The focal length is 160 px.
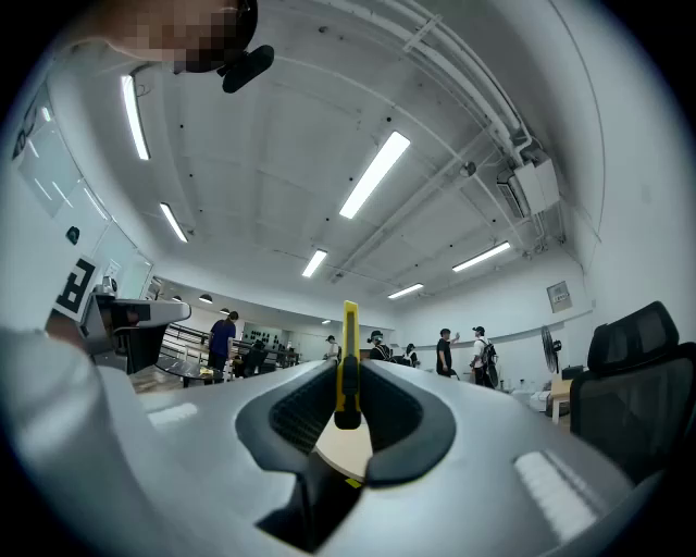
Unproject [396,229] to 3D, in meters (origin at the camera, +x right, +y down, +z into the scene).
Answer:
(0.942, -0.983, 3.129)

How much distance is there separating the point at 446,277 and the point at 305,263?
4.275 metres

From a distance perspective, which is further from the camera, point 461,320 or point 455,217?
point 461,320

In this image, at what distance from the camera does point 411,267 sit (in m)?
4.351

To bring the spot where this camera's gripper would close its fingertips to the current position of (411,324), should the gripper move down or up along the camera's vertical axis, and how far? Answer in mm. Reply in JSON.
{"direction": "down", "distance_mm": 1631}

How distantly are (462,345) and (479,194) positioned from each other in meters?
3.863

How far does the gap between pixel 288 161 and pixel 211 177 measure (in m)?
1.704

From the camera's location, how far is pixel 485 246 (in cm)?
313.8

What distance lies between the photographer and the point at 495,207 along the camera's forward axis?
7.426 feet

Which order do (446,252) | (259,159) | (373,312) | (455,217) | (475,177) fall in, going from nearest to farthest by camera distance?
(475,177), (259,159), (455,217), (446,252), (373,312)

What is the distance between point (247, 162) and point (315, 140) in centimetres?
124.9

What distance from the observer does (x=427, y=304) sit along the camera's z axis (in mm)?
5196

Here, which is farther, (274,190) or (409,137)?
(274,190)

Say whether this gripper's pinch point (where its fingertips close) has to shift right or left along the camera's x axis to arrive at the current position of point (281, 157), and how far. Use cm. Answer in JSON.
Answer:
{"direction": "left", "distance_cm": 106.4}

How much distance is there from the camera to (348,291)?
18.925ft

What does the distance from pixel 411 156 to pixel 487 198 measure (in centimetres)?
156.1

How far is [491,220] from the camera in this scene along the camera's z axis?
2525 mm

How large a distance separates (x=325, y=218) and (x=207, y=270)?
11.786 ft

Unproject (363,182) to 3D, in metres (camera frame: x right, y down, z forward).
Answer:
(0.160, -1.046, 1.635)

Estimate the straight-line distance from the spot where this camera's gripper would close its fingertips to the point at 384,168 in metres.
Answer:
1.821

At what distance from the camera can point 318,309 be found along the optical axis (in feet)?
16.488

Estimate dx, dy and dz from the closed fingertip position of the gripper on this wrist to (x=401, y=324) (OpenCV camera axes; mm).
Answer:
(2044, 1738, 5954)

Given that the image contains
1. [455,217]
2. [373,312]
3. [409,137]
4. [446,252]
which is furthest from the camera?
[373,312]

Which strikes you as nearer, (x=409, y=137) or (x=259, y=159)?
(x=409, y=137)

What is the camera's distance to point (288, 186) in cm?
264.4

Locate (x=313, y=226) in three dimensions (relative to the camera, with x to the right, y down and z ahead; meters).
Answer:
(-0.788, -1.153, 3.541)

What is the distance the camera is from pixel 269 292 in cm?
443.8
